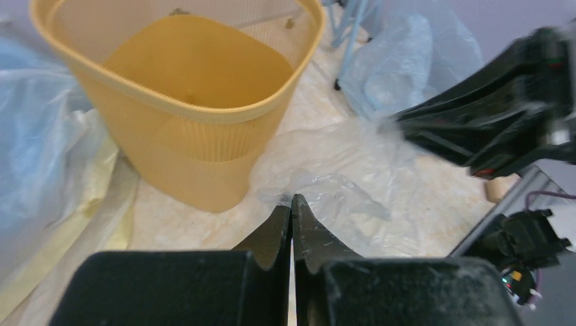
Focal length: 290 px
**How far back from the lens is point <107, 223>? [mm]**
Approximately 432 mm.

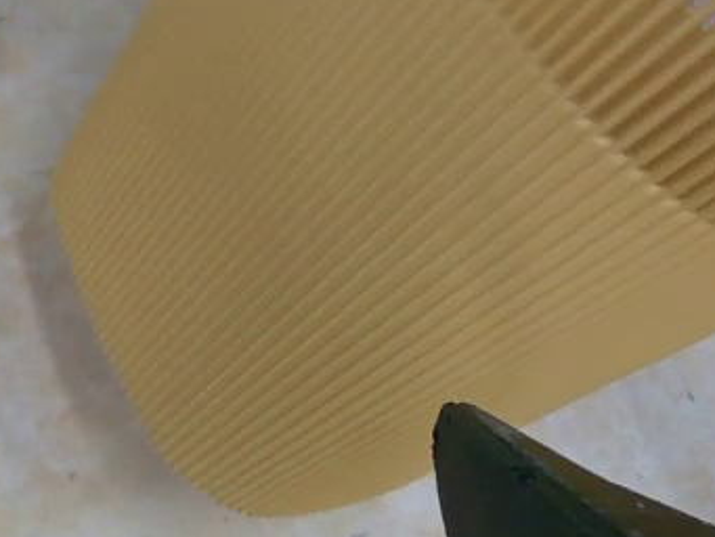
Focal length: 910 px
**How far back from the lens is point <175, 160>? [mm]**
Approximately 303 mm.

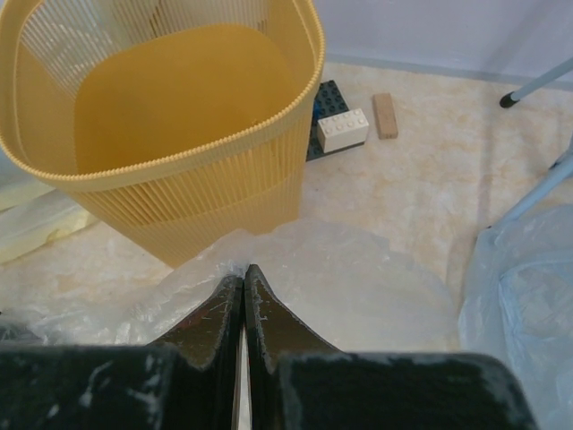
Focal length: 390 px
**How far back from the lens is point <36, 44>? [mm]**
Approximately 327 mm.

